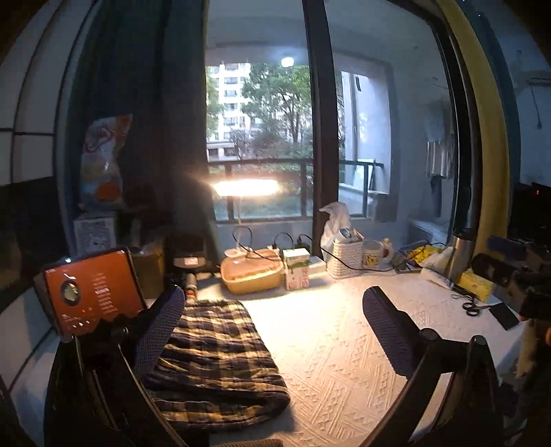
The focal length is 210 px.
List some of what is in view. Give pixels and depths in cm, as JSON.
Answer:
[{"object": "folded plaid pants", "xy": [214, 358], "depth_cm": 28.8}, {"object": "white textured tablecloth", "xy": [331, 347], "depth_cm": 35.6}, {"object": "desk lamp", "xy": [246, 187], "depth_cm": 49.0}]

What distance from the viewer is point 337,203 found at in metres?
0.677

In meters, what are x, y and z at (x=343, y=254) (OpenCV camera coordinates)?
(0.204, 0.080, 0.592)

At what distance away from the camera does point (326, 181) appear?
2.217 ft

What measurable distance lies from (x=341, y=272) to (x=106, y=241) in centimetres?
66.3

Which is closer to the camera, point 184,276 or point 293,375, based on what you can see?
point 293,375

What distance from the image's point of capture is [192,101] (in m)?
0.429

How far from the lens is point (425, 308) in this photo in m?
0.406

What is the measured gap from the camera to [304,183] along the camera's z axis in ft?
2.479

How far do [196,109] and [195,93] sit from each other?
0.140ft

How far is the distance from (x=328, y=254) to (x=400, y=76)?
236.2cm

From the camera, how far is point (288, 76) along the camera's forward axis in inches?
25.28

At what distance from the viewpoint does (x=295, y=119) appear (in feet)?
2.277

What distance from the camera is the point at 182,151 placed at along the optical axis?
0.487 m

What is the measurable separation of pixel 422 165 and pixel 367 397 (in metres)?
2.211

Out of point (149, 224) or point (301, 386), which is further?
point (149, 224)

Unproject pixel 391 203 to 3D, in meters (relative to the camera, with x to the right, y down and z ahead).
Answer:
(1.342, -0.277, 2.148)

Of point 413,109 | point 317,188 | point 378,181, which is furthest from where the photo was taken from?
point 378,181
